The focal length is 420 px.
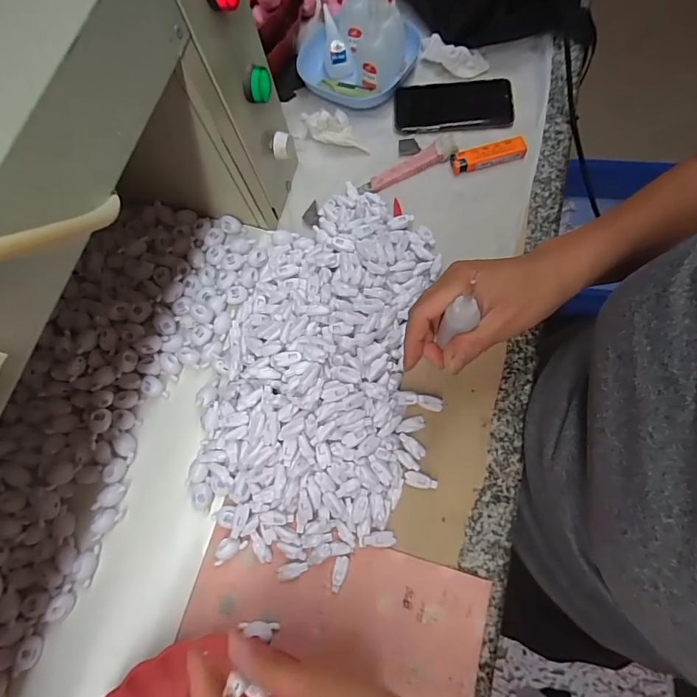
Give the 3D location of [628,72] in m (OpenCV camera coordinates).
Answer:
(0.634, -0.626, 0.961)

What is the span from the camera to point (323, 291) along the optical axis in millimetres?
410

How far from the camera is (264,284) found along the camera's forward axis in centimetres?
44.1

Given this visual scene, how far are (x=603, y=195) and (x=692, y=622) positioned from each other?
1256 millimetres

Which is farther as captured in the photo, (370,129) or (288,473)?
(370,129)

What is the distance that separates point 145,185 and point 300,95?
0.239 meters

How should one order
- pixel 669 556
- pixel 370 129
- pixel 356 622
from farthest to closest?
pixel 370 129
pixel 356 622
pixel 669 556

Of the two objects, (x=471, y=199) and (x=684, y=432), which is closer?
(x=684, y=432)

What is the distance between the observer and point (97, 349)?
42.4 centimetres

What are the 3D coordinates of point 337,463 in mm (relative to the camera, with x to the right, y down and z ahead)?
(-9, 102, 376)

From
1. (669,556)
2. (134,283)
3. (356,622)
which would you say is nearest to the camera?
(669,556)

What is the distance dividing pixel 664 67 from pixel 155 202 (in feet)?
3.770

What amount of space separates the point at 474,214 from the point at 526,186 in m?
0.066

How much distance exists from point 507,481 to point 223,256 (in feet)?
1.167

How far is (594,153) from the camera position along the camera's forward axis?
109.9 cm

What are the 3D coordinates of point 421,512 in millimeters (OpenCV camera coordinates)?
(65, 147, 379)

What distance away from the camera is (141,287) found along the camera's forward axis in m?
0.456

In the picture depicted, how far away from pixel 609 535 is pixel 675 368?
10.2 centimetres

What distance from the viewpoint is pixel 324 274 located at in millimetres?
419

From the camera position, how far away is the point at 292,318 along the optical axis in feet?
1.288

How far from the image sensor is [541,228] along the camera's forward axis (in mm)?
451

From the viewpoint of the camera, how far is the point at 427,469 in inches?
15.39
